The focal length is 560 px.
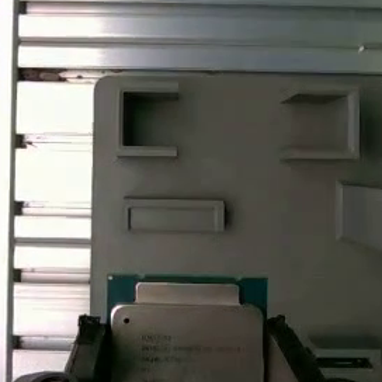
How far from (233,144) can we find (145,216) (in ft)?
0.22

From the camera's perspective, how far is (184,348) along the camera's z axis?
153 mm

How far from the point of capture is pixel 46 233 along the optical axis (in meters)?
0.33

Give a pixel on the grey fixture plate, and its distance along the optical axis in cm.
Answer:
(268, 215), 32.6 cm

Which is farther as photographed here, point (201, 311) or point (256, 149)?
point (256, 149)

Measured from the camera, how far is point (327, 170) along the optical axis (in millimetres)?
327

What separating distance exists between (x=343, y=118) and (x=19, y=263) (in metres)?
0.20

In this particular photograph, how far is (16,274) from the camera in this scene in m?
0.33

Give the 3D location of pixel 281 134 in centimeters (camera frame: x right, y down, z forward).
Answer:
(5.2, -3.3, 32.4)

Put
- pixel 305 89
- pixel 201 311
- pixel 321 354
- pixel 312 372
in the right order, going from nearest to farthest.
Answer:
pixel 312 372, pixel 201 311, pixel 305 89, pixel 321 354

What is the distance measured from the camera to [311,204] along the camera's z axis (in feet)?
1.07

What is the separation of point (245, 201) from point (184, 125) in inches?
2.20

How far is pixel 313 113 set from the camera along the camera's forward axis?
325 mm

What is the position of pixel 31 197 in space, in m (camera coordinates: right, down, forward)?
(-0.094, 0.004, 0.325)

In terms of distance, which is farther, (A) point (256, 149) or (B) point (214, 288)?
(A) point (256, 149)

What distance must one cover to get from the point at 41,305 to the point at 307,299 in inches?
6.10

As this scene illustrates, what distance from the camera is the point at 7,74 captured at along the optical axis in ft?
1.05

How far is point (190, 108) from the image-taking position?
0.32 meters
